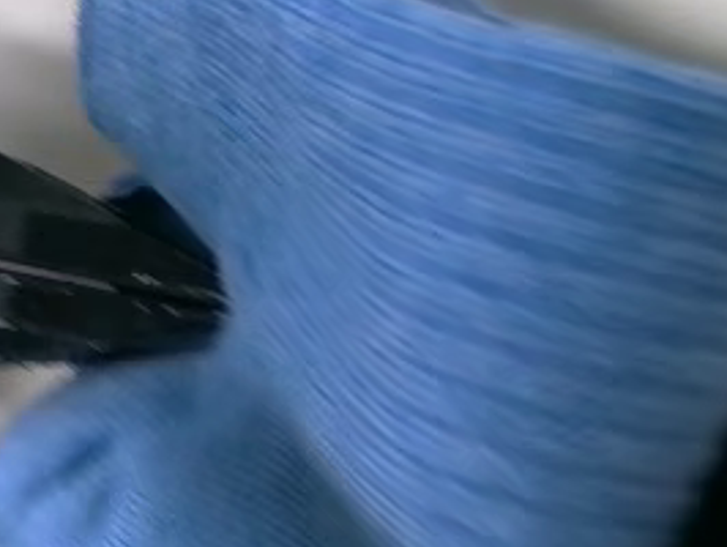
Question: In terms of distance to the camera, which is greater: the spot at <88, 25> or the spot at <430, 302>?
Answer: The spot at <88, 25>.

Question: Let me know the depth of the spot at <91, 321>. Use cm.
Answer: 14.2 centimetres.

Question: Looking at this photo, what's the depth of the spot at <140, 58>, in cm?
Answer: 11.3 centimetres.

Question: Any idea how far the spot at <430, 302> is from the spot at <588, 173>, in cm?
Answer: 1.4 centimetres.

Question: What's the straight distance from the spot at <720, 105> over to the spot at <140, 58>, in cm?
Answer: 6.4 centimetres.

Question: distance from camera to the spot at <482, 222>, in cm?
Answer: 7.3 centimetres.

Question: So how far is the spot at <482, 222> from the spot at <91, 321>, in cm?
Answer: 8.3 centimetres.

